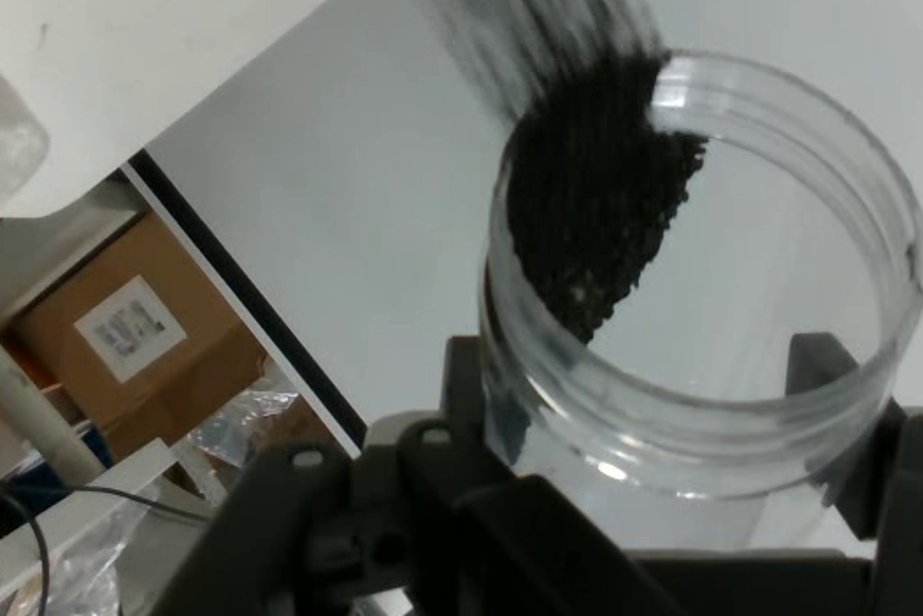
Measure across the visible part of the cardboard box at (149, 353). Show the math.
Actual size: about 24.0 cm
Endpoints: (82, 269), (202, 418)
Size in pixels = sqrt((202 - 82)^2 + (418 - 269)^2) = 191 px
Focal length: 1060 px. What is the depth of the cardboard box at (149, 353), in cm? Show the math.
Distance = focal length * actual size / size in pixels = 1060 * 24.0 / 191 = 133.2 cm
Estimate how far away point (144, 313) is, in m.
1.337
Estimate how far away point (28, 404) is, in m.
1.140
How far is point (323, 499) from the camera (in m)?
0.133
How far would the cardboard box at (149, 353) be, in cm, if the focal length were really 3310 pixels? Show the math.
Distance = focal length * actual size / size in pixels = 3310 * 24.0 / 191 = 415.9 cm
